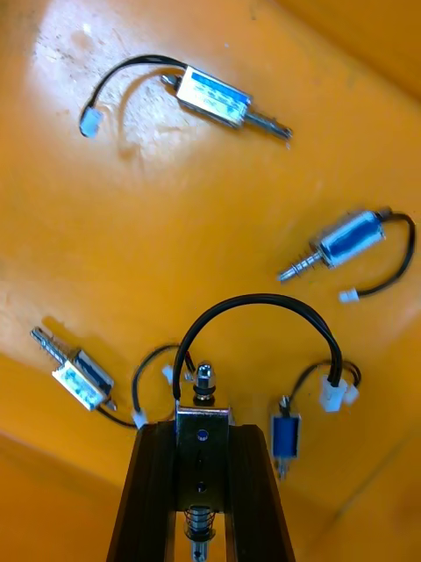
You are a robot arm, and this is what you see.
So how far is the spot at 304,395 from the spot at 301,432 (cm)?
That's roughly 2.5 centimetres.
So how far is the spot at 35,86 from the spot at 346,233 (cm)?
That's roughly 15.9 centimetres.
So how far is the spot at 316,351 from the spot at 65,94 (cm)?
That's roughly 18.1 centimetres.
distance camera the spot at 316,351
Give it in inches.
Somewhere near 7.4 inches.
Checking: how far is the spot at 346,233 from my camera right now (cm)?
I'd estimate 16.1 centimetres.
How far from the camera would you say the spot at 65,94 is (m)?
Roughly 0.158 metres from the viewpoint.
